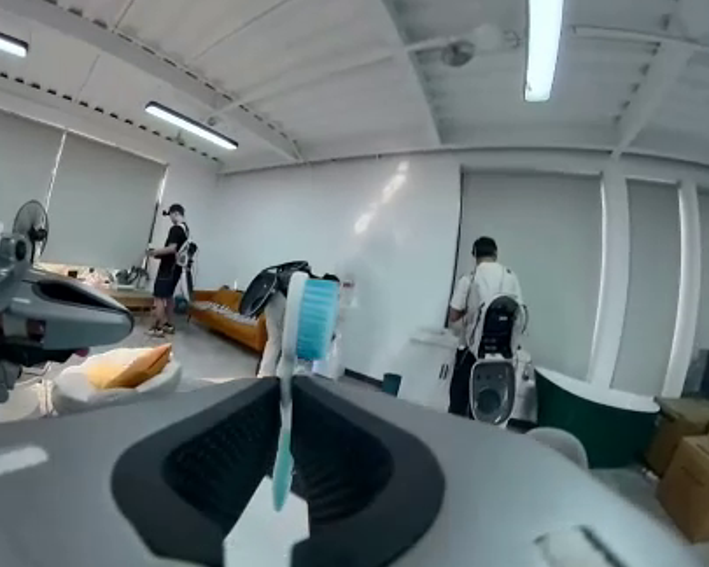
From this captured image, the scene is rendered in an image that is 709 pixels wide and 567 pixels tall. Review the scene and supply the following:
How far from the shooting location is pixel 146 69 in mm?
1307

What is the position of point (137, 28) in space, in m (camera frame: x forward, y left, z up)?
(0.987, 1.522, 1.928)

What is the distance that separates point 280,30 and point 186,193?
11.347 feet

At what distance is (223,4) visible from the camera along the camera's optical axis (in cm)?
99.5

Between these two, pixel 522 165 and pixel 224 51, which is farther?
pixel 522 165

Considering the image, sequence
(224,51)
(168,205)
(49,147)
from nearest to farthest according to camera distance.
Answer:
(224,51), (49,147), (168,205)

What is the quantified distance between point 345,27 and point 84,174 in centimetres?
390.9

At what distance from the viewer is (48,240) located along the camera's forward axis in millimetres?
2036

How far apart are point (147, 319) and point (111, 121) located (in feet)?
9.847

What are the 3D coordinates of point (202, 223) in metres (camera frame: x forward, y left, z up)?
(4.129, 2.716, 1.064)

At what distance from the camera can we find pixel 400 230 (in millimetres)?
2946

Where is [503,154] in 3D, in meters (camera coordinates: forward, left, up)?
(2.490, -1.597, 1.256)

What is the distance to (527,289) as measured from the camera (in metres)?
2.545

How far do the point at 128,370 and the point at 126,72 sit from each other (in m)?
2.778

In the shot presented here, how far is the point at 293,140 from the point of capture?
3150mm

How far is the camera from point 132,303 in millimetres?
2707

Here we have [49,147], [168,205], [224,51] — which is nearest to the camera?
[224,51]

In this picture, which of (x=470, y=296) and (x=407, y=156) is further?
(x=407, y=156)

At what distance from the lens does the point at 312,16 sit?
119.5 cm

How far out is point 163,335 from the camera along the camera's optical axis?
276.3cm

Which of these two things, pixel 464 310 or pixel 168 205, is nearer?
pixel 464 310

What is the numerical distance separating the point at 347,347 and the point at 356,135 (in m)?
2.529

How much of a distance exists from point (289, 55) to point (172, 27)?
95.2 centimetres
